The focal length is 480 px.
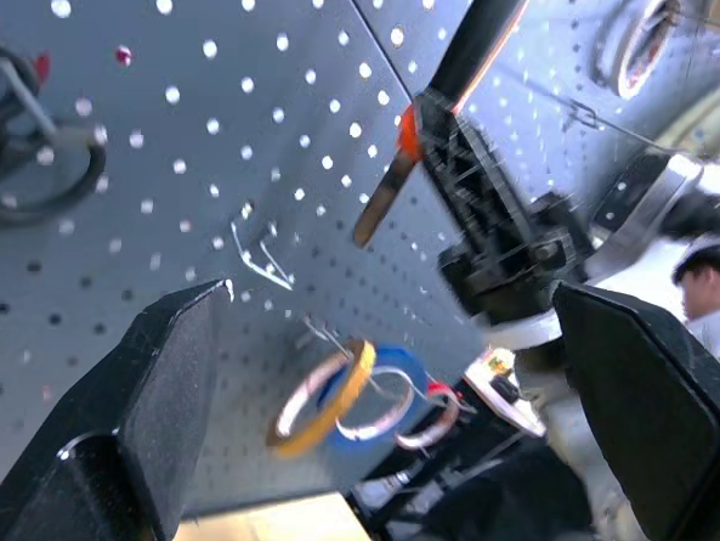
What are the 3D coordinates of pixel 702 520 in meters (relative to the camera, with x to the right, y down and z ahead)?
(0.048, 0.035, 0.066)

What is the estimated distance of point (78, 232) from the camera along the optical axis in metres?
0.218

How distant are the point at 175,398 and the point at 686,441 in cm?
7.6

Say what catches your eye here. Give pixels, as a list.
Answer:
- pliers (452,88)
- bare wire hook (267,274)
- yellowish tape (341,385)

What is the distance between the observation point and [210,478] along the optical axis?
0.435 m

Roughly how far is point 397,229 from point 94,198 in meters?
0.236

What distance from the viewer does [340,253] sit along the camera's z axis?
14.21 inches

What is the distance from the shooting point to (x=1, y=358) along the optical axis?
23.3 cm

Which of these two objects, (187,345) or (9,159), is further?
(9,159)

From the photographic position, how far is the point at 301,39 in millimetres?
233

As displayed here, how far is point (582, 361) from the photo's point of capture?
0.323ft

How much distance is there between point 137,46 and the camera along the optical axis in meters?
0.187

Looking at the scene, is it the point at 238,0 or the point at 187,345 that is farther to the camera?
the point at 238,0

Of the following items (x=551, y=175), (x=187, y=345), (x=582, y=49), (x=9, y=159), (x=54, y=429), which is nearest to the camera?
(x=54, y=429)

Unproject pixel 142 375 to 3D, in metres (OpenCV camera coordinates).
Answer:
(-0.031, 0.015, 0.068)

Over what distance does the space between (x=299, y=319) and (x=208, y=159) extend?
17.0 cm

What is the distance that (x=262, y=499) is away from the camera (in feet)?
1.783

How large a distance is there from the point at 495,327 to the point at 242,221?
15.5 cm
